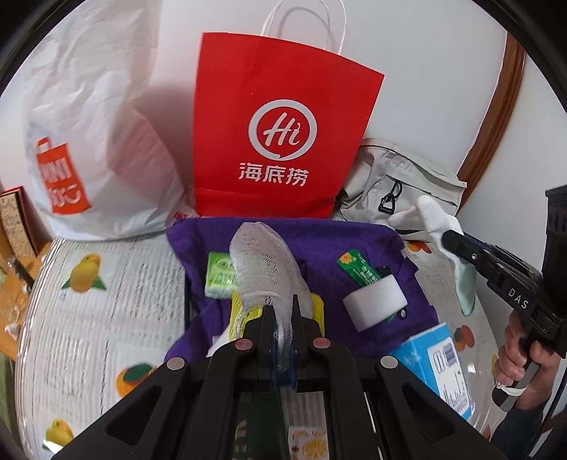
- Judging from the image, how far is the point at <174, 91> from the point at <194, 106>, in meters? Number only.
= 0.112
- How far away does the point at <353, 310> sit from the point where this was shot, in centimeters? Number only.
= 25.3
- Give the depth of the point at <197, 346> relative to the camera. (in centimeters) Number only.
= 18.0
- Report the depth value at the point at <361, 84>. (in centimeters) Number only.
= 20.2
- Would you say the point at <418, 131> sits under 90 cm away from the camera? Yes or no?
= Yes.
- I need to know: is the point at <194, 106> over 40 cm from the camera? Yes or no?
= No.
